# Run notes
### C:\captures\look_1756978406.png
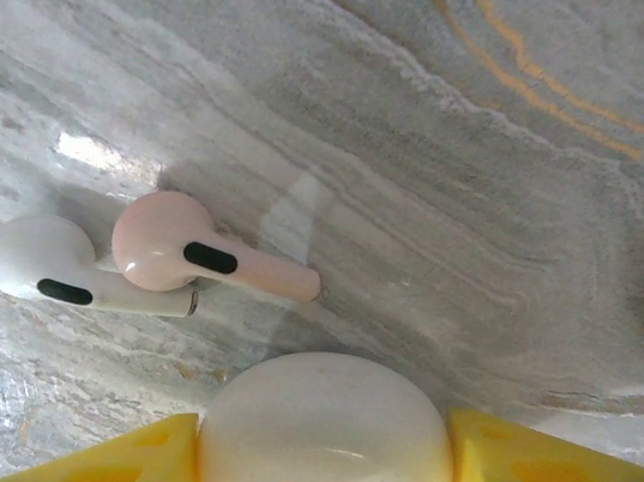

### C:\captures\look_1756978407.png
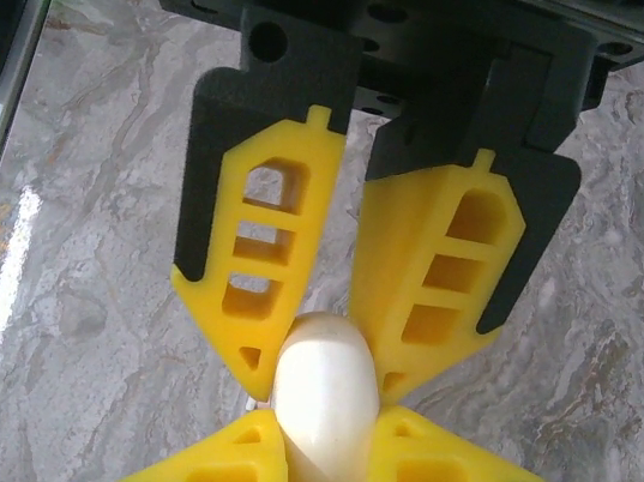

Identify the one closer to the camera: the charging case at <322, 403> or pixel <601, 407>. charging case at <322, 403>
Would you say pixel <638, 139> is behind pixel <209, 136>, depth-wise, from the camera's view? Yes.
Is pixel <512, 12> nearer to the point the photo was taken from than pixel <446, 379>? Yes.
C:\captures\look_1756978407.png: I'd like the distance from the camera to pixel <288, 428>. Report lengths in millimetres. 81
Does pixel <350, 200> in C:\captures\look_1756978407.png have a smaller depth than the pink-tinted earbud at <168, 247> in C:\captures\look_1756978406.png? No.
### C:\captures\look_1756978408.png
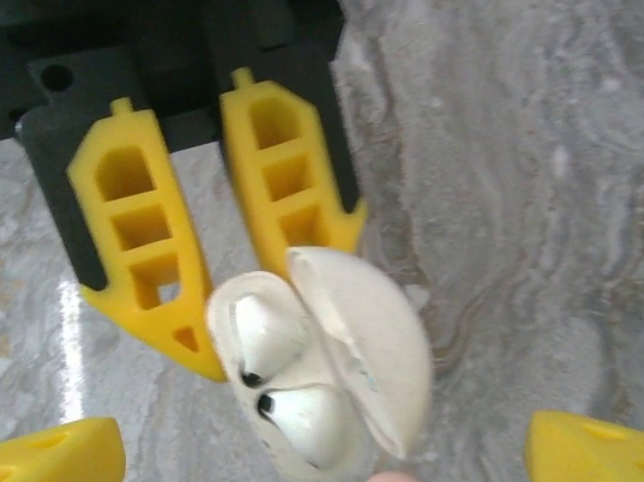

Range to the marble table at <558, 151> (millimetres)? 398
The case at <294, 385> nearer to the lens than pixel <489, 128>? Yes.
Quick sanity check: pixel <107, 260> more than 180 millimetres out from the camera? No.
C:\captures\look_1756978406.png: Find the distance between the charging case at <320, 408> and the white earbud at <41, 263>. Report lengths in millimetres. 49
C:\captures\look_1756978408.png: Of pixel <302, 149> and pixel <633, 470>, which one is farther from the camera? pixel <302, 149>
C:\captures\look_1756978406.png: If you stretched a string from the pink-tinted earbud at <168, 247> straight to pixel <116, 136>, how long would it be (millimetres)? 20
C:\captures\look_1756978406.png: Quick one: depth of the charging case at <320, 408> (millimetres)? 76
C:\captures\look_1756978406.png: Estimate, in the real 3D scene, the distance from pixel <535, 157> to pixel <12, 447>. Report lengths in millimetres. 133
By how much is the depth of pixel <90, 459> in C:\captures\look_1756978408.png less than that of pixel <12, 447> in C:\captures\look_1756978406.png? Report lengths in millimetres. 33
